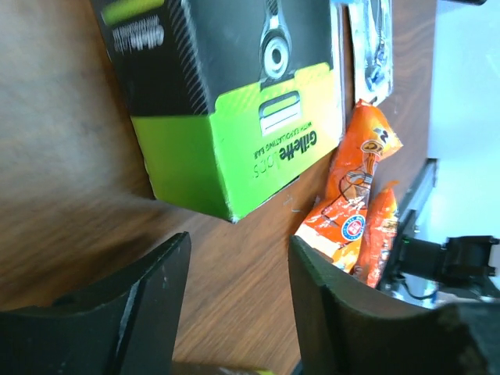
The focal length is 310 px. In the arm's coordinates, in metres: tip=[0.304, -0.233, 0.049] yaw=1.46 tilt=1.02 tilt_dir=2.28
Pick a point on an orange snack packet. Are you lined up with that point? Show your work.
Orange snack packet: at (332, 230)
Where the gripper would land if lowered straight down: (189, 225)
Error right in the picture ≈ 0.131 m
Error up in the picture ≈ -0.029 m
Picture right, in the arm's axes = (cos(yaw), sin(yaw)) = (cos(1.46), sin(1.46)) = (0.111, 0.994)
Picture up, in the arm's axes = (-sin(yaw), cos(yaw)) = (-0.994, 0.111)
Move = error right × picture right + error up × picture up = 0.131 × (0.111, 0.994) + (-0.029) × (-0.994, 0.111) = (0.043, 0.127) m
New position = tip + move = (0.304, -0.233) + (0.043, 0.127) = (0.347, -0.106) m
Distance to move = √(0.043² + 0.127²) = 0.134 m
Lined up (within 0.02 m)? 0.134 ≥ 0.02, so no
